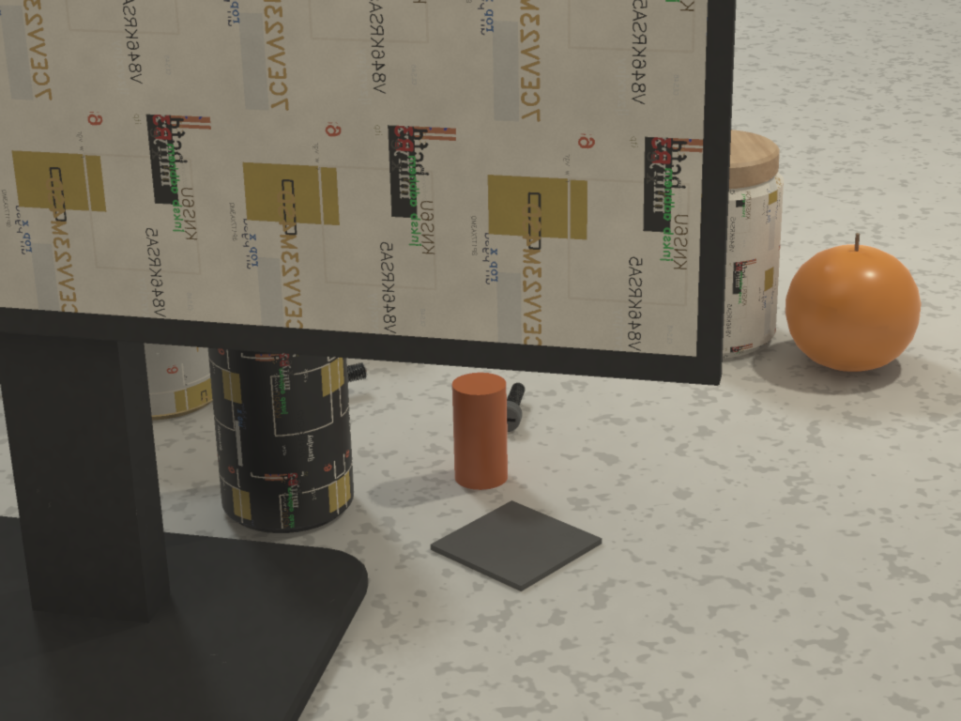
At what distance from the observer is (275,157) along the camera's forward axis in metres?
0.659

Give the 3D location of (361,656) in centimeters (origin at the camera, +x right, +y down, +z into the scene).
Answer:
(-5.1, 12.7, 76.3)

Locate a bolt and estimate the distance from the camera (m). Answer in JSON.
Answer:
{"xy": [514, 406], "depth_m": 0.957}

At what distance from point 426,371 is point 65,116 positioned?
39.8 centimetres

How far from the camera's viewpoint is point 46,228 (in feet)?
2.273

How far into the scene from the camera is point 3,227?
2.287 feet

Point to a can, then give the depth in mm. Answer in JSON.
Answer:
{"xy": [282, 438], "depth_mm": 838}

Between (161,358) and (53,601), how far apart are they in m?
0.215

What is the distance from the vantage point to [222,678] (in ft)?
2.403

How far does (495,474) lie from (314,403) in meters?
0.112

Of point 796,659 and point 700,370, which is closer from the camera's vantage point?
point 700,370

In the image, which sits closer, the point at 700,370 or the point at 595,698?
the point at 700,370

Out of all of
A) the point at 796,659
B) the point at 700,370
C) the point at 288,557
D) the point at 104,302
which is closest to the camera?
the point at 700,370

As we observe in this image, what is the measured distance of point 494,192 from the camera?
25.41 inches

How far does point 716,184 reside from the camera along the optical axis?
0.626 m

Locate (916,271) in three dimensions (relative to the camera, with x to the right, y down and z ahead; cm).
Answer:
(28.7, -5.8, 116.6)

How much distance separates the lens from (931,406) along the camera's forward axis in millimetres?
978

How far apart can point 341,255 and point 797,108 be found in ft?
3.062

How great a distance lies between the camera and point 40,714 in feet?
2.333
